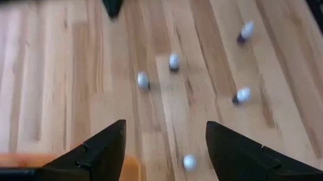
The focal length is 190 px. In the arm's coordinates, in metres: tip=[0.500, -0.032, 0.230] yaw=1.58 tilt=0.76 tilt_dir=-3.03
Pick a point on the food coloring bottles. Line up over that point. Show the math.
Food coloring bottles: at (173, 61)
Spot straight below the gripper: (173, 162)
Offset right in the image ≈ 0.006 m
Offset up in the image ≈ 0.156 m
Image right, in the arm's axes = (cos(yaw), sin(yaw)) = (cos(1.58), sin(1.58)) = (-0.009, 1.000)
Image up, in the arm's axes = (-sin(yaw), cos(yaw)) = (-1.000, -0.009)
Move = offset right × image right + offset up × image up = 0.006 × (-0.009, 1.000) + 0.156 × (-1.000, -0.009) = (-0.156, 0.005) m
Target = tip + move = (0.500, -0.032) + (-0.156, 0.005) = (0.344, -0.027) m
Distance to move = √((-0.156)² + 0.005²) = 0.156 m
Lined up before the move (within 0.02 m)? 0.156 ≥ 0.02, so no
